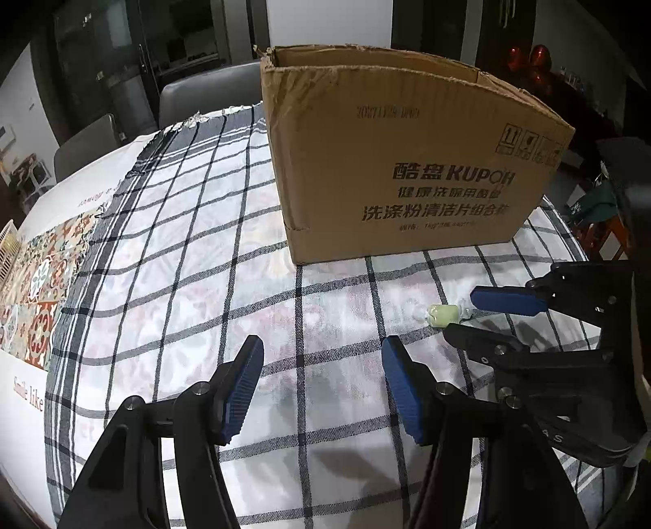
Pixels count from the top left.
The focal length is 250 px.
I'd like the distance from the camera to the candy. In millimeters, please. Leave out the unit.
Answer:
169
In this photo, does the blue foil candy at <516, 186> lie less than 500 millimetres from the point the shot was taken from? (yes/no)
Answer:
Not in the image.
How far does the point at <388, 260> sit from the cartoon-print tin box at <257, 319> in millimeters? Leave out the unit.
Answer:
No cartoon-print tin box in this image.
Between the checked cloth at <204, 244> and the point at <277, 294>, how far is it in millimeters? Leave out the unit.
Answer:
98
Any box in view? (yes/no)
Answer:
Yes.
